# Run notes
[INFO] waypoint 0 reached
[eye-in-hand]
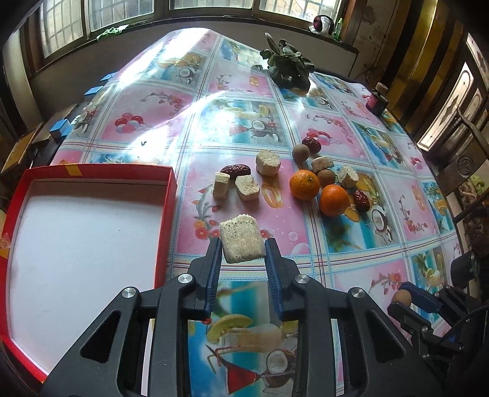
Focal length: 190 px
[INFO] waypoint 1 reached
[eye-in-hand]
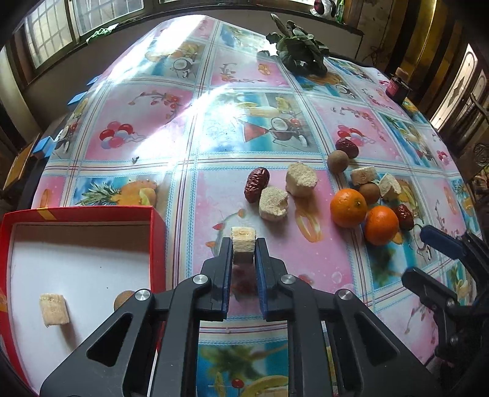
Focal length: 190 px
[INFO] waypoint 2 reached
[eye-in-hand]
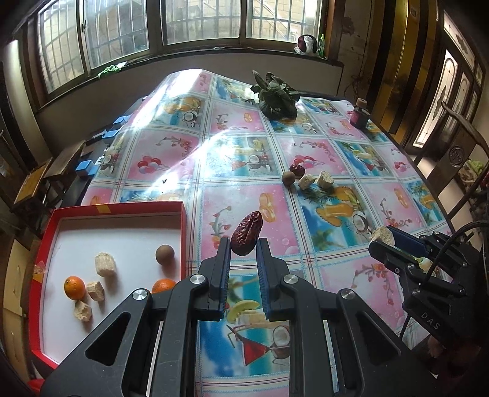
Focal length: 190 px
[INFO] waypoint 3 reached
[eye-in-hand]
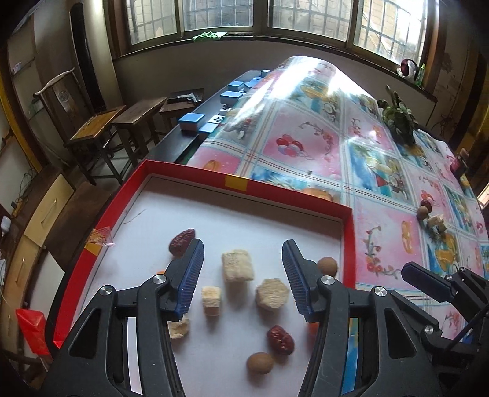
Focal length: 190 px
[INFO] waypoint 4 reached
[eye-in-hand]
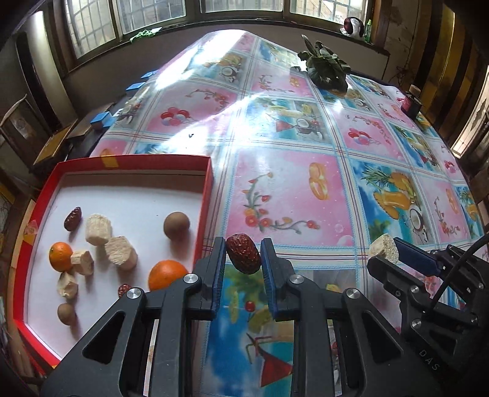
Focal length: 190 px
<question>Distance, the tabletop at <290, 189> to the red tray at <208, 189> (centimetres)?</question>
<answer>8.7 cm</answer>
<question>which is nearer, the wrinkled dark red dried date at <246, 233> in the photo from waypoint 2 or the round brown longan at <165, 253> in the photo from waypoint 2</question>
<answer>the wrinkled dark red dried date</answer>
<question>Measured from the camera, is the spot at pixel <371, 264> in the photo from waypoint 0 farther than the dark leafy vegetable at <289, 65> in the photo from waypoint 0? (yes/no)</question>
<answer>no</answer>
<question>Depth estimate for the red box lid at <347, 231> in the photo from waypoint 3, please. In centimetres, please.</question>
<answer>18.4 cm</answer>
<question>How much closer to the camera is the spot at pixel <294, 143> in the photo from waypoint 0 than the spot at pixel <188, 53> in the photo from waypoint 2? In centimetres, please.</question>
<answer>67.6 cm</answer>
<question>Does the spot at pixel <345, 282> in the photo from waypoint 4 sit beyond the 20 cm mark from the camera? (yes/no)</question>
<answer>no</answer>
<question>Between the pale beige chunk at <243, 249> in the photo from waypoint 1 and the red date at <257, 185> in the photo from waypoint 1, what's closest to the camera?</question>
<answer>the pale beige chunk</answer>
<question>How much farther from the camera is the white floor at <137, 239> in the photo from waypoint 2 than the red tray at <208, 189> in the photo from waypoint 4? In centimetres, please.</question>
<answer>5.5 cm</answer>
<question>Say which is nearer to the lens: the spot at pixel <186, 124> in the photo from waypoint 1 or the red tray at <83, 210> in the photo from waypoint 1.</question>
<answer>the red tray at <83, 210> in the photo from waypoint 1</answer>
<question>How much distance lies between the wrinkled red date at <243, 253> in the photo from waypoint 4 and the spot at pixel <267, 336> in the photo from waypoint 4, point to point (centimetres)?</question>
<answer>7.9 cm</answer>
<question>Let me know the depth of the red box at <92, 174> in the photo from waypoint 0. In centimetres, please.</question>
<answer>16.3 cm</answer>
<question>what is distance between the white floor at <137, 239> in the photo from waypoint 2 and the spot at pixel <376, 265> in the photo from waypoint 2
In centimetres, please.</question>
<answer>34.9 cm</answer>
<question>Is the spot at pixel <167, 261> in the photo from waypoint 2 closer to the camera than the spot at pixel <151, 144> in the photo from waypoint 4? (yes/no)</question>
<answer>yes</answer>
